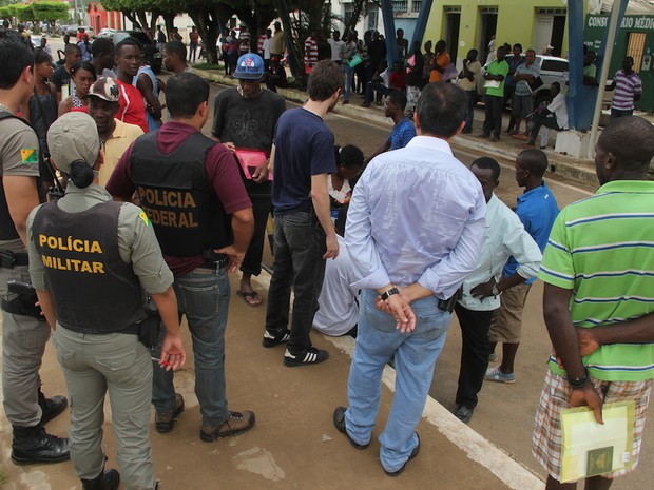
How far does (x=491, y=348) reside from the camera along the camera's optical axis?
4.32 meters

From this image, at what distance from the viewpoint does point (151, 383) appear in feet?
7.87

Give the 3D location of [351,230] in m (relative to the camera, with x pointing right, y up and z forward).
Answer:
(0.12, 0.07, 2.61)

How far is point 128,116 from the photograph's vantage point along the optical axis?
14.5 feet

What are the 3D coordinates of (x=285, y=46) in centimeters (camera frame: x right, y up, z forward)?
(-137, 651, 1836)

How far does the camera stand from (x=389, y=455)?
2.80 m

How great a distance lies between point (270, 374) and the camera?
3.62 m

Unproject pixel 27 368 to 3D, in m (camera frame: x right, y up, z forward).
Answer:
(-1.45, -0.60, 2.71)

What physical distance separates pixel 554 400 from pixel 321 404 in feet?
4.81

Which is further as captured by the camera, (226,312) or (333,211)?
(333,211)

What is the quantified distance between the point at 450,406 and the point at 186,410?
5.93 ft

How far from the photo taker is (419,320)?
102 inches

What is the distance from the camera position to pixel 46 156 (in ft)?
11.0

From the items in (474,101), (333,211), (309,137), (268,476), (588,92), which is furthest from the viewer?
(474,101)

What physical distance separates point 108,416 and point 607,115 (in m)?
14.3

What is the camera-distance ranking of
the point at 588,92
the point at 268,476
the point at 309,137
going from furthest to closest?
the point at 588,92
the point at 309,137
the point at 268,476

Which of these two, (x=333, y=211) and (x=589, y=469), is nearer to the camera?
(x=589, y=469)

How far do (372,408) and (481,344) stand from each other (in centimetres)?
92

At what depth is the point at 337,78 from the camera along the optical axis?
132 inches

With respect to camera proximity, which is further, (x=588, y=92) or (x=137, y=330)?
(x=588, y=92)

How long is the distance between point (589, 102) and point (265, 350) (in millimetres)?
9360

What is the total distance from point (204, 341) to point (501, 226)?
5.82 ft

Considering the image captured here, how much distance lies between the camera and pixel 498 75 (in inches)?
438
